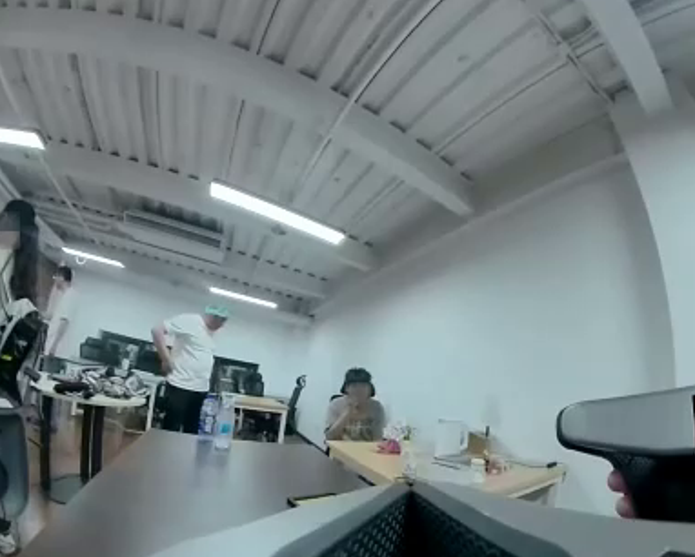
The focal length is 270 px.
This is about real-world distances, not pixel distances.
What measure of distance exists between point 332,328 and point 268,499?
14.270ft

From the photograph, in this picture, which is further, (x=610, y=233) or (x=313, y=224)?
(x=313, y=224)

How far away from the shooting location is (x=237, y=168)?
2920 millimetres

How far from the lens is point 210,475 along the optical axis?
0.70 meters

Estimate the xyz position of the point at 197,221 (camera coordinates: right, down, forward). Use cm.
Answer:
(-219.3, -88.5, 401.9)

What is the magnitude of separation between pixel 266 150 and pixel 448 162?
1.68 m

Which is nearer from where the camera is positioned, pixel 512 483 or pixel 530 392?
pixel 512 483

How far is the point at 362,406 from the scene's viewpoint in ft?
6.83

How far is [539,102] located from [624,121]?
62.0 cm

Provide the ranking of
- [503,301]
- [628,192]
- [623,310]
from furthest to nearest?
[503,301] → [628,192] → [623,310]

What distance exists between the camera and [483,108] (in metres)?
1.81

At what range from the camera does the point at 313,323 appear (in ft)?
18.55

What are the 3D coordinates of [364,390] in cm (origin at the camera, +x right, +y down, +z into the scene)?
(11.9, 90.7, 211.6)

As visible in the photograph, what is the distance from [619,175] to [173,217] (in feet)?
16.59

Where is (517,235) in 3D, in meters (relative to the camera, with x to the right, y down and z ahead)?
(1.336, -0.402, 1.964)

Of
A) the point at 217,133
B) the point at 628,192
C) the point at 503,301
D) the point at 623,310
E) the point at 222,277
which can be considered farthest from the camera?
the point at 222,277

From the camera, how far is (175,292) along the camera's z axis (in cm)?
488.3

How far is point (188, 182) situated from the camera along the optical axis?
122.36 inches

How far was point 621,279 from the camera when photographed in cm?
111.6

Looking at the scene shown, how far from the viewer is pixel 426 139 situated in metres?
2.20

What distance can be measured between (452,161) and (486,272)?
1.06 m

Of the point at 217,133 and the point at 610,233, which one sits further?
the point at 217,133

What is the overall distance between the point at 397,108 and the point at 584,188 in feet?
4.92
